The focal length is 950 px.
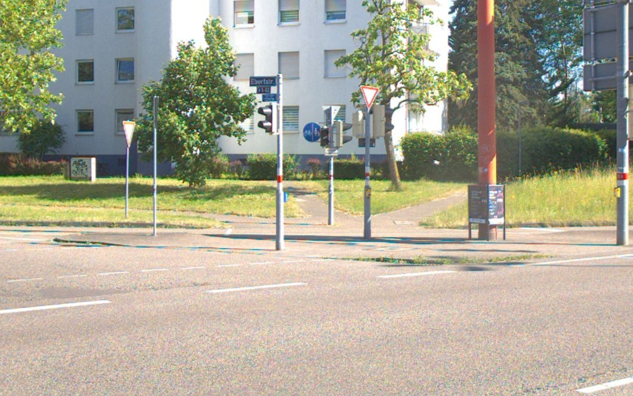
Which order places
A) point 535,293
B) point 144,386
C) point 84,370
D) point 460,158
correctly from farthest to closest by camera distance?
point 460,158 > point 535,293 > point 84,370 > point 144,386

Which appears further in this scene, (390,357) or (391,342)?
(391,342)

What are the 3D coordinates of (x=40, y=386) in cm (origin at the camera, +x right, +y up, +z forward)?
(-208, -136, 732)

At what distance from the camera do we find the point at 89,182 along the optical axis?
1760 inches

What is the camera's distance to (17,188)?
43.1 metres

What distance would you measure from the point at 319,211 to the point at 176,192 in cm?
796

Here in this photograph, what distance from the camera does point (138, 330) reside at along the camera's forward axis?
9825 millimetres

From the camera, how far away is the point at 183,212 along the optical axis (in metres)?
35.3

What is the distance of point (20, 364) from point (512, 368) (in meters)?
4.21

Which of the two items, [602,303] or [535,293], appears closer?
[602,303]

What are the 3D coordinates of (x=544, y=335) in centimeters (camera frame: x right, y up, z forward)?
(222, -127, 920)

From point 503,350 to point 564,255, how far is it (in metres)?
10.6

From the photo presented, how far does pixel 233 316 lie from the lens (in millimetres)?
10636

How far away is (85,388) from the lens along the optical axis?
7344 mm

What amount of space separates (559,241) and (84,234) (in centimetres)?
1131

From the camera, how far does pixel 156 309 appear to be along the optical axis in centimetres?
1144

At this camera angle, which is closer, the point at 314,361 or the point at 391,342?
the point at 314,361

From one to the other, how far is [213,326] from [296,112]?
41.2 meters

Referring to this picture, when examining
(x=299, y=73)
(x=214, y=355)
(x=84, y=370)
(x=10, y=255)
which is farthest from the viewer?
(x=299, y=73)

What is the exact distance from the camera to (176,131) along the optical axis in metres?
37.6

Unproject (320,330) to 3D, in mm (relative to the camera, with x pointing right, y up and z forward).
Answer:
(43, -1277, 9678)

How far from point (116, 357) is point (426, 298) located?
15.6 feet

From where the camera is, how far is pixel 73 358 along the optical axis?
858 cm
